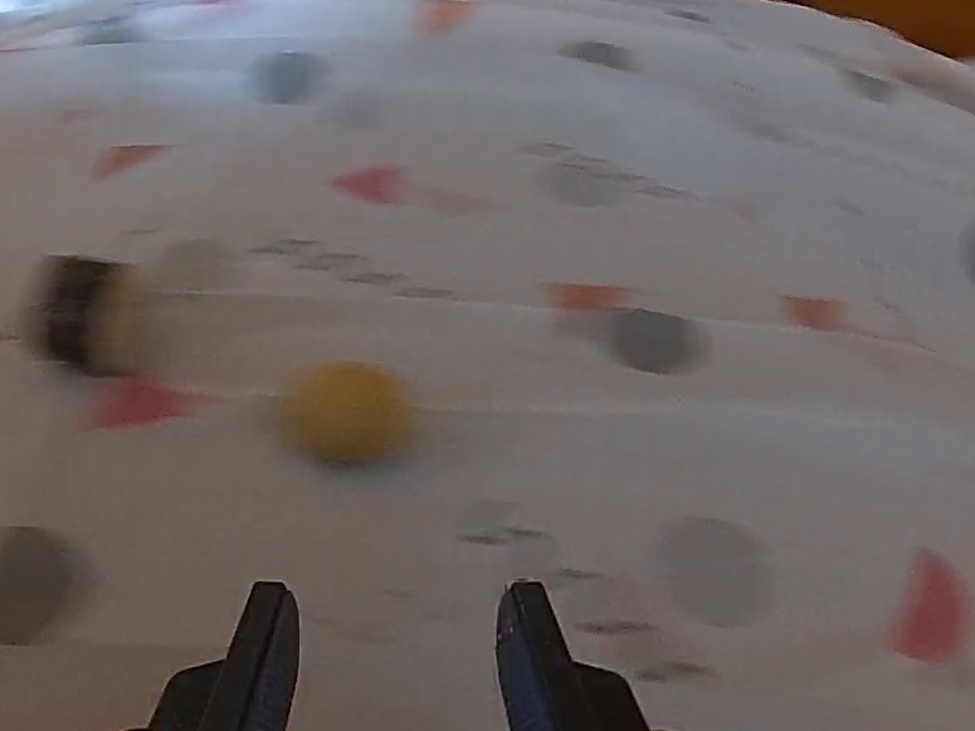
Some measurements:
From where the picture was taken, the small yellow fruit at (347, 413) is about 187 millimetres away.
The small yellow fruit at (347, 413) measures 34 millimetres across.
